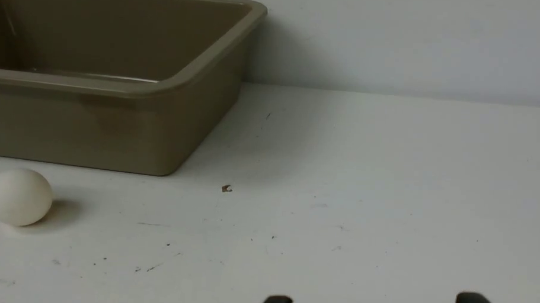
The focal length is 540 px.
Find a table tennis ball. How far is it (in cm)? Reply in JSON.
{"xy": [18, 196], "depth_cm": 35.4}
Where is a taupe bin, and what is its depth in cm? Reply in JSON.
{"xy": [105, 65], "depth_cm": 59.5}
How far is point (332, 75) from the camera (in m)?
0.60
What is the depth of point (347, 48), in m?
0.58
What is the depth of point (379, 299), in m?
0.33
